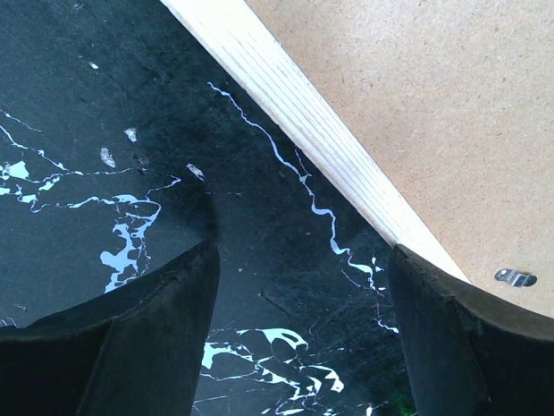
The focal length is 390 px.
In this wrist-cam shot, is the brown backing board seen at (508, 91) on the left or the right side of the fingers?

It's right for the brown backing board seen at (508, 91).

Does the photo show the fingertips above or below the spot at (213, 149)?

In the photo, the fingertips are below the spot at (213, 149).

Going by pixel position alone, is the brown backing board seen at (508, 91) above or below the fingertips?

In the image, the brown backing board seen at (508, 91) is above the fingertips.

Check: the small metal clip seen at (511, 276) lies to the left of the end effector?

no

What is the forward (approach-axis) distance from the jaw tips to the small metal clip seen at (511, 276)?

Roughly 1.2 centimeters ahead of the tips.

